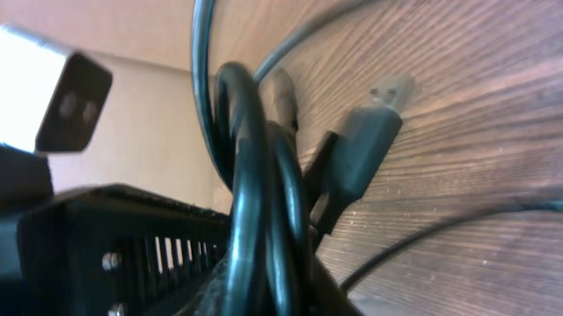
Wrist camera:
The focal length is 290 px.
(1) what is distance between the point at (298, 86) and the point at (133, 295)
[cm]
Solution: roughly 36.2 centimetres
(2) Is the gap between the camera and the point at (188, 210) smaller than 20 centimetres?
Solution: Yes.
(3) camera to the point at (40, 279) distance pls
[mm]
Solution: Roughly 91 millimetres from the viewpoint.
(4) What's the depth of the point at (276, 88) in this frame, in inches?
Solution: The point at (276, 88) sits about 19.8 inches away.
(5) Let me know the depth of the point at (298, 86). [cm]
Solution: Estimated at 42.8 centimetres.
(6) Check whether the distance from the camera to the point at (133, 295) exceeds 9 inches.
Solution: No.
